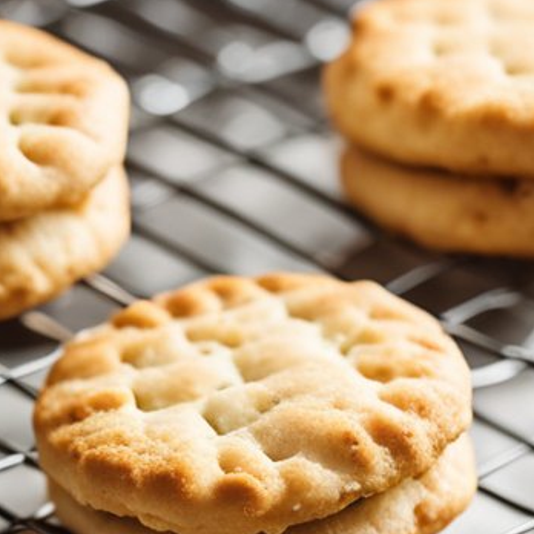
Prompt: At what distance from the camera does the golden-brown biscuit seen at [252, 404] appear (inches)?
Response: about 18.6 inches

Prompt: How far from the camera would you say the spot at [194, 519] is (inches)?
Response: about 17.9 inches

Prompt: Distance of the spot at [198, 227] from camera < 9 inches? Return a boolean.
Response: false

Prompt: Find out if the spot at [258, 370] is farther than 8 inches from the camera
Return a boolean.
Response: true

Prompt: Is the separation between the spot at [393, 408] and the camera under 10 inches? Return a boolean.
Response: false

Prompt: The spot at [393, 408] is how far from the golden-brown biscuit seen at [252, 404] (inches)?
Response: about 0.8 inches

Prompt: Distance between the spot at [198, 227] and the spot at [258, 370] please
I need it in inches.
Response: about 2.7 inches

